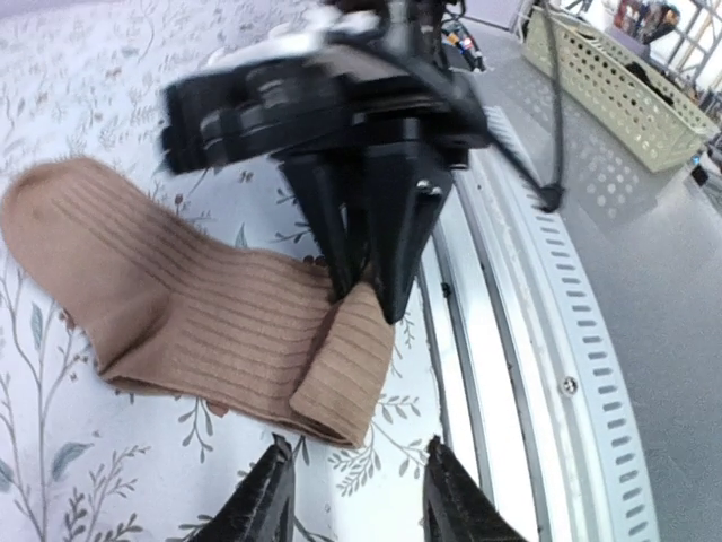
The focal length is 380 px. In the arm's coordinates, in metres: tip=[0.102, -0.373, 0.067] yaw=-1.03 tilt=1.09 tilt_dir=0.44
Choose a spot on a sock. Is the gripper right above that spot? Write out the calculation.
Sock: at (184, 313)
Spot straight below the gripper: (331, 478)
Gap right in the image ≈ -0.072 m
Gap up in the image ≈ 0.067 m
Image right, in the arm's axes = (cos(yaw), sin(yaw)) = (cos(-1.03), sin(-1.03)) = (0.515, -0.857)
Image up, in the arm's axes = (-sin(yaw), cos(yaw)) = (0.857, 0.515)
Move = gap right × image right + gap up × image up = -0.072 × (0.515, -0.857) + 0.067 × (0.857, 0.515) = (0.020, 0.096) m
Target = tip + move = (0.102, -0.373) + (0.020, 0.096) = (0.122, -0.277) m
Distance to move = √(0.020² + 0.096²) = 0.098 m
Lined up (within 0.02 m)? 0.098 ≥ 0.02, so no
